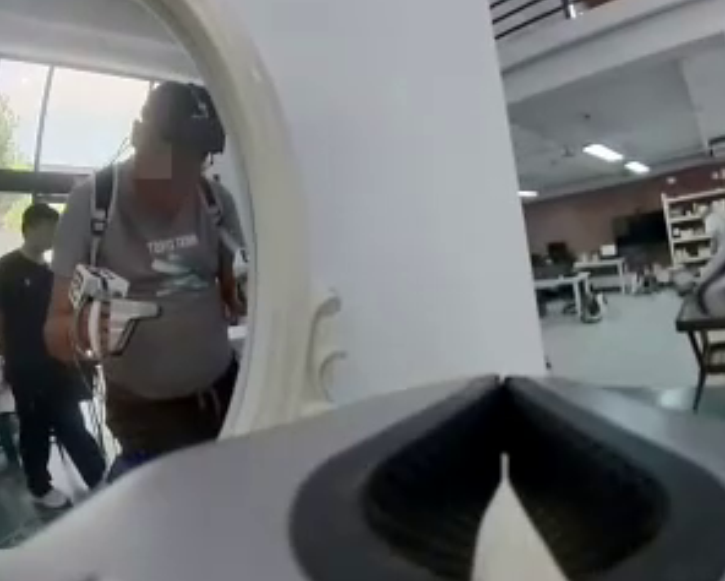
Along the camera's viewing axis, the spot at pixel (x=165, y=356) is 0.4 m out.
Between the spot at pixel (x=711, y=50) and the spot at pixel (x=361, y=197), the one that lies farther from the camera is the spot at pixel (x=711, y=50).
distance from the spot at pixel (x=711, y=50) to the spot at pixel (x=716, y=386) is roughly 2.4 m
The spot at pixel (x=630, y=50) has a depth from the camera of 1.6 m.
